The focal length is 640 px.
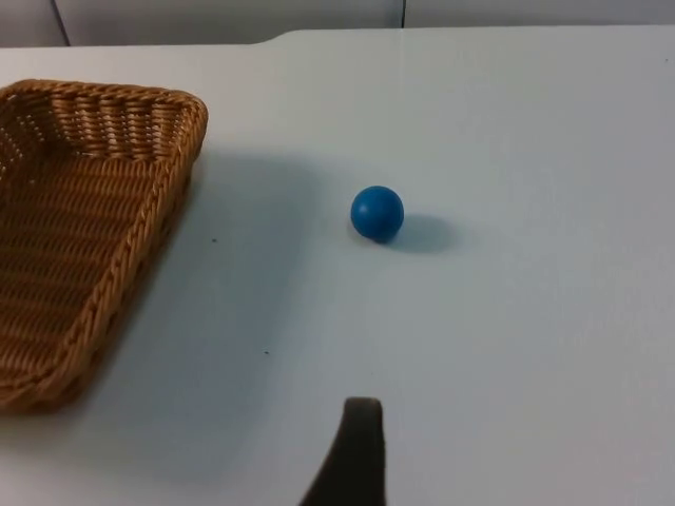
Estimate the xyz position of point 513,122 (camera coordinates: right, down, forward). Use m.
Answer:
(0.171, -0.144, 0.627)

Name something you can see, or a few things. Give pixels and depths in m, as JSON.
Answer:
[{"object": "basket", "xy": [85, 211], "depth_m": 0.536}, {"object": "ball", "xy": [377, 211], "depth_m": 0.496}]

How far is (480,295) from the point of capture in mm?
489

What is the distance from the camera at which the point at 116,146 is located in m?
0.57

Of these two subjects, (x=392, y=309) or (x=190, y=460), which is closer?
(x=190, y=460)

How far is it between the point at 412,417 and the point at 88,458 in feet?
0.68

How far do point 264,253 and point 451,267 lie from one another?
15.1cm

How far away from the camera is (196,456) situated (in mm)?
407

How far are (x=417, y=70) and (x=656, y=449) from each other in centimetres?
44.7

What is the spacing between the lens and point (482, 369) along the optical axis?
0.45 metres

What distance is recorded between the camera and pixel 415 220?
21.34 inches

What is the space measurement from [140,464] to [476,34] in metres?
0.58

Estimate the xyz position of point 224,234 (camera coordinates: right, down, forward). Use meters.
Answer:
(-0.093, -0.031, 0.533)

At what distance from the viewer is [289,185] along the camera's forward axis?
57.3 centimetres

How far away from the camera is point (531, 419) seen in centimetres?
42.1

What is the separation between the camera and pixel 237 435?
41.6cm

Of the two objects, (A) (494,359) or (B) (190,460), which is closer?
(B) (190,460)

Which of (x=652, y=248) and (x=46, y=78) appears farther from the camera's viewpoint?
(x=46, y=78)
